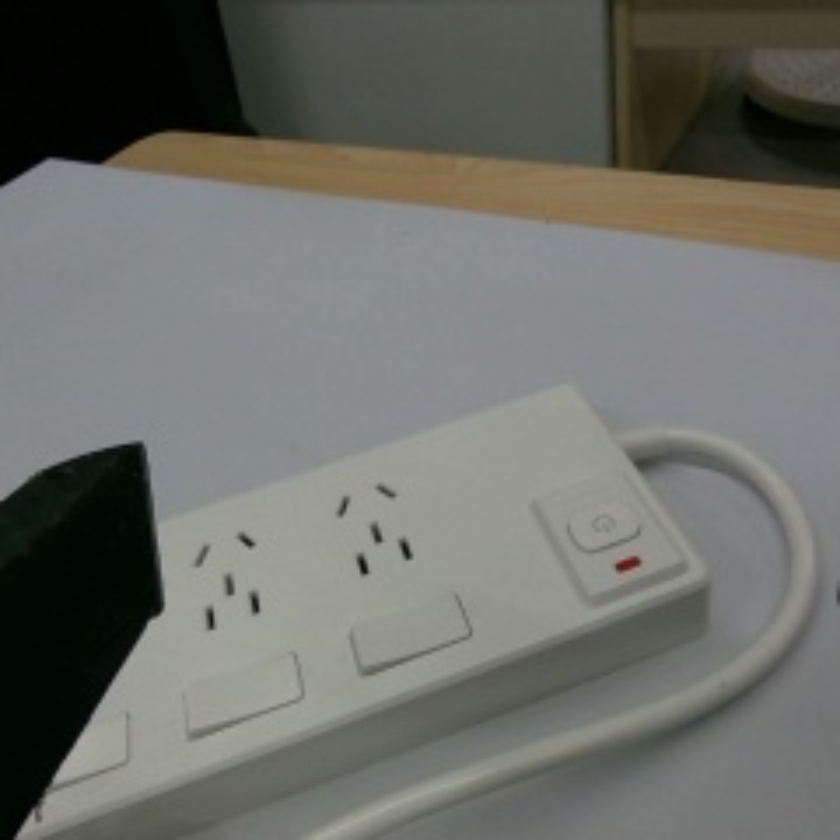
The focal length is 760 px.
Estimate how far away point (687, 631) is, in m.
0.20
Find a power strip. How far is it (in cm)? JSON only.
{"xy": [446, 575], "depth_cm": 20.2}
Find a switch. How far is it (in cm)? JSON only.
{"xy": [239, 694], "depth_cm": 18.7}
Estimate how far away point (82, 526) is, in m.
0.08
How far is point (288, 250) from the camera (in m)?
0.40
